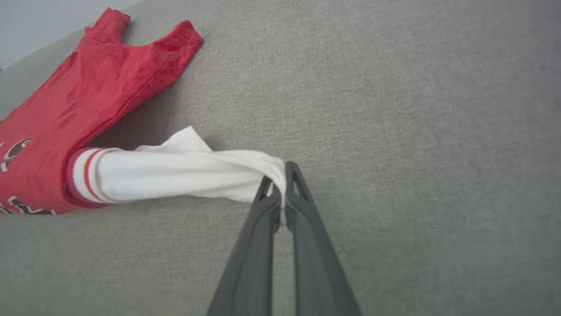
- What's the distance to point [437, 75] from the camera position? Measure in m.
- 0.156 metres
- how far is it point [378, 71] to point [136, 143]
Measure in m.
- 0.221 metres
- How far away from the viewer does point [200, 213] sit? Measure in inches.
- 6.3 inches
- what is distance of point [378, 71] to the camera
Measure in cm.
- 16.8 centimetres
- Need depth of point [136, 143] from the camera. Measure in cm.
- 19.6 centimetres
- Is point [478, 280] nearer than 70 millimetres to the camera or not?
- no
